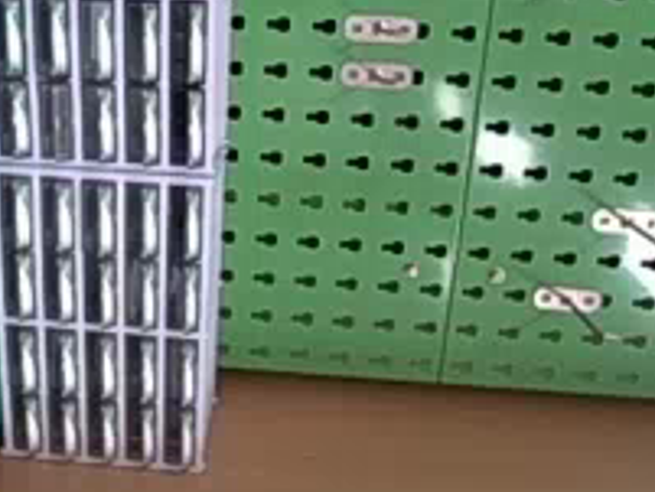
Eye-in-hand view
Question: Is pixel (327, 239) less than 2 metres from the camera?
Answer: Yep

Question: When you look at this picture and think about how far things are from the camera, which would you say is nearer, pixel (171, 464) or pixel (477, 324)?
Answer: pixel (171, 464)

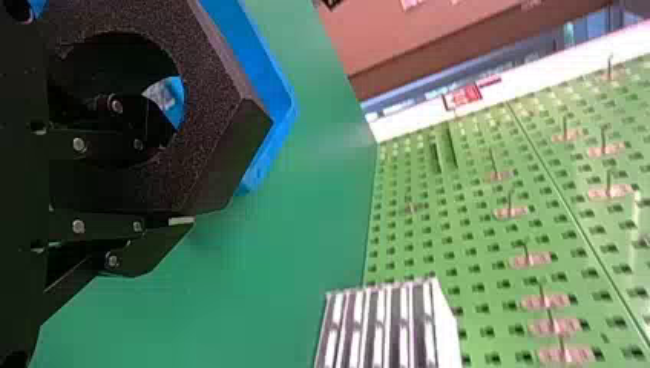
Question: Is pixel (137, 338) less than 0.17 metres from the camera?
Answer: Nope

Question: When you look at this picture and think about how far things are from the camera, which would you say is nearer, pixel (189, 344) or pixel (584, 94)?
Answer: pixel (189, 344)

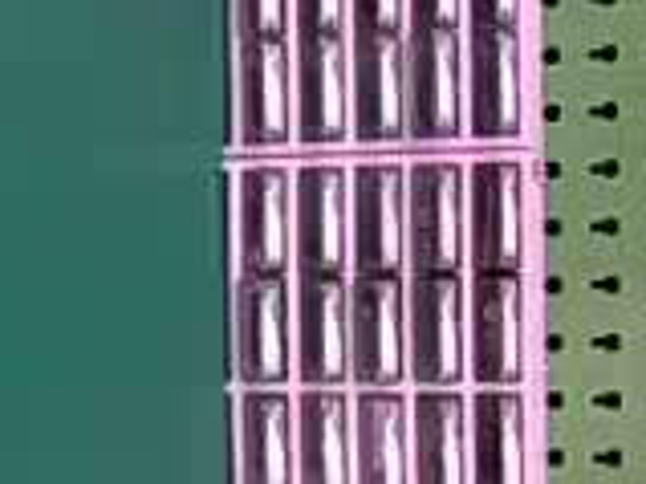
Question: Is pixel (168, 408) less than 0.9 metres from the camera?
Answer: Yep

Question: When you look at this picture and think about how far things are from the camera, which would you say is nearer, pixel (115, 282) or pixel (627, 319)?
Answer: pixel (115, 282)

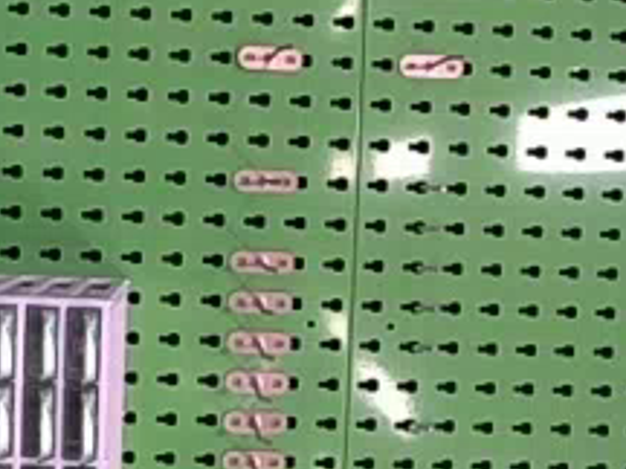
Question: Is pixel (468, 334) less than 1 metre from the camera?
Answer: Yep

